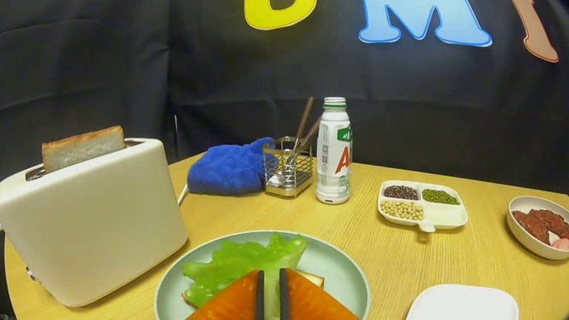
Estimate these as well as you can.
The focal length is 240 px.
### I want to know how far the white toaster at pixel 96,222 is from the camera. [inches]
Roughly 7.0 in.

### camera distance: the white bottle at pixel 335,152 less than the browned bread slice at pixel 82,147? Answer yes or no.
No.

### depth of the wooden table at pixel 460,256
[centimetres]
Roughly 23.9 cm.

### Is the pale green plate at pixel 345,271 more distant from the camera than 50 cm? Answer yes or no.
No.

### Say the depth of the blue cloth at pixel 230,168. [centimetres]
Roughly 46.8 cm.

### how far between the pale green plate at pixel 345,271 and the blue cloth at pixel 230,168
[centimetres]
Roughly 32.0 cm.

